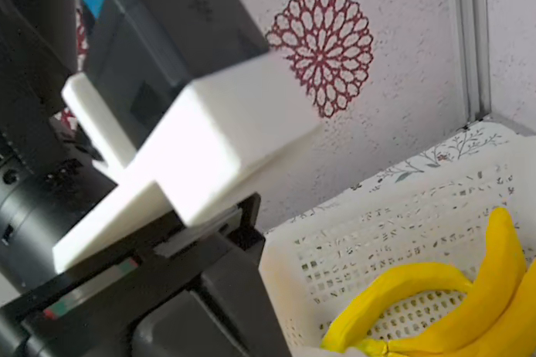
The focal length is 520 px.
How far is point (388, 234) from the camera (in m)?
0.582
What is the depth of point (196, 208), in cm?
11.8
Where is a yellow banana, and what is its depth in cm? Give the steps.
Position in the image: (412, 279)
Endpoints: (329, 326), (455, 268)
Size in pixels = √((455 − 329)² + (326 − 268)²) = 139 px
Actual size ≈ 14.8 cm
Distance = focal length × actual size ÷ size in pixels = 520 × 14.8 ÷ 139 = 55.4 cm
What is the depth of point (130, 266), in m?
0.162
